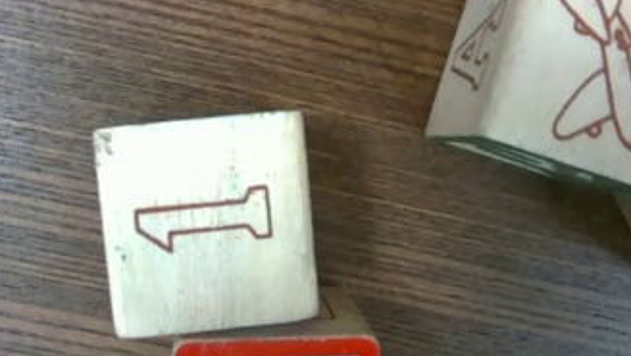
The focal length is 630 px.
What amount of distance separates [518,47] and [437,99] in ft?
0.091

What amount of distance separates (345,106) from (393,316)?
1.66 inches

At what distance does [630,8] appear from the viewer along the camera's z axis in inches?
3.65

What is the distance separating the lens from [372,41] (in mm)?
120

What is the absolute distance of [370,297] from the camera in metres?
0.124

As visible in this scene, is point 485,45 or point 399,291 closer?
point 485,45

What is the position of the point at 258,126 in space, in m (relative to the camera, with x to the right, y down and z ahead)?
(-0.008, -0.007, 0.089)

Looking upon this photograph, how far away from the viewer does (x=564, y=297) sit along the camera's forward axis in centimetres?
12.8

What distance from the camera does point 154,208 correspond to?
0.290 feet

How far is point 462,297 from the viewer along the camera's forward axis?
126 mm

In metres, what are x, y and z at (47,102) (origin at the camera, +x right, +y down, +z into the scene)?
(-0.051, -0.014, 0.115)

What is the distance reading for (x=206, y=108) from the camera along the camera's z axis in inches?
4.62

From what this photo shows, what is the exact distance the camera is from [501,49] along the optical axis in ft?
0.309

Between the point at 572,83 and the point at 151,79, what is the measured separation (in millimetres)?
73

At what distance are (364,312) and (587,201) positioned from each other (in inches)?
1.95

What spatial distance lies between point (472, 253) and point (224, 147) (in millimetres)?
60

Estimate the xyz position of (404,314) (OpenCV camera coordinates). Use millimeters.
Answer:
(17, 27, 125)

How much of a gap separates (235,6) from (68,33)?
0.032 m

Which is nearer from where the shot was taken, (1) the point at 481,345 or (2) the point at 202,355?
(2) the point at 202,355

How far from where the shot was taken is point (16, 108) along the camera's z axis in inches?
4.52
